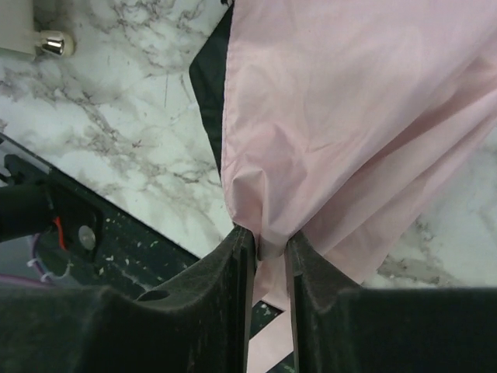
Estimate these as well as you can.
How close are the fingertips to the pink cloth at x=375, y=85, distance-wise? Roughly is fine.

8 centimeters

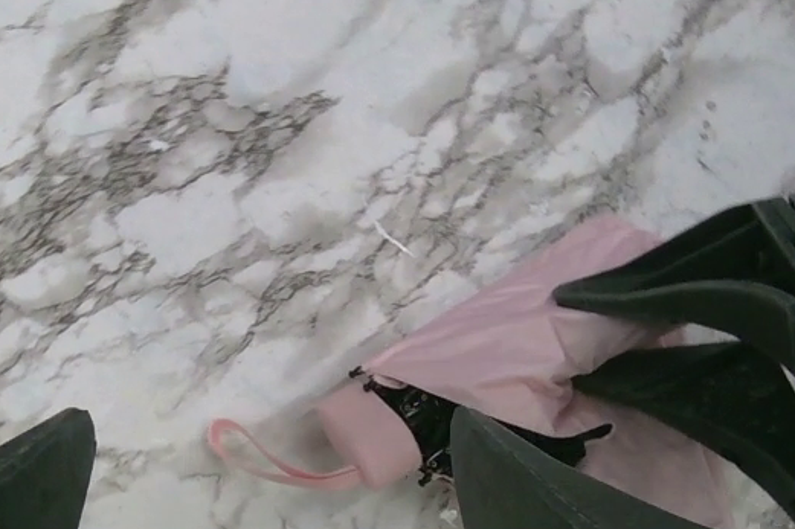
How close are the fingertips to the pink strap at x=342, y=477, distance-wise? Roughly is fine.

12 centimeters

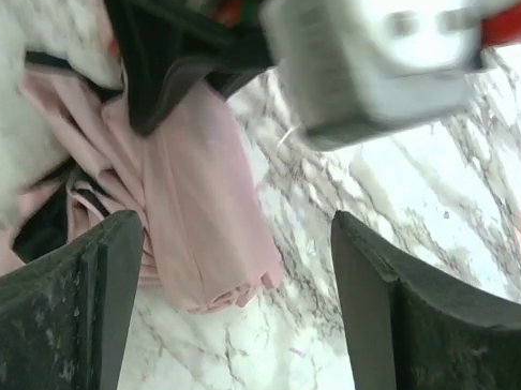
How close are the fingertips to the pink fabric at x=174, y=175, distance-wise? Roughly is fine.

8 centimeters

